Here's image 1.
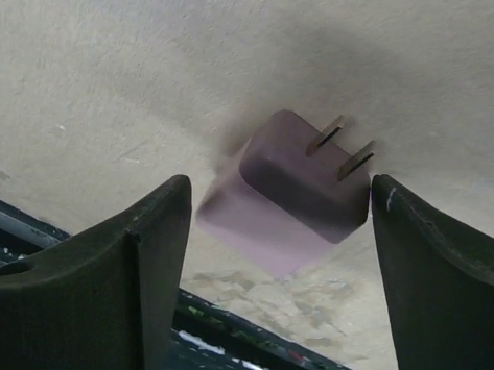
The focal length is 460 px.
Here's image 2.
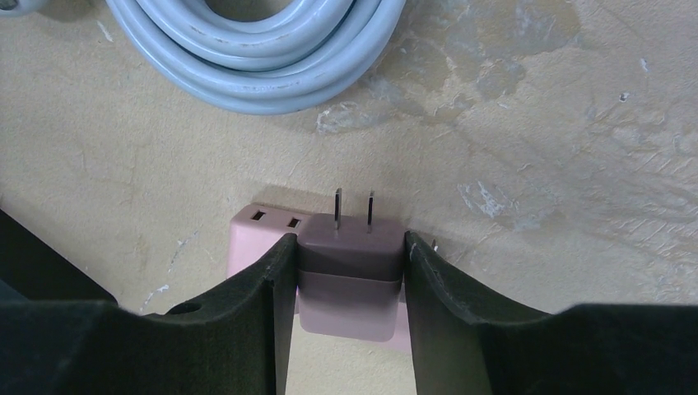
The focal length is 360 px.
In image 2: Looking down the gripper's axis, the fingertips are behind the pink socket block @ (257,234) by 1.0 cm.
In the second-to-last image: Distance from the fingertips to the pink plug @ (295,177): 1.2 cm.
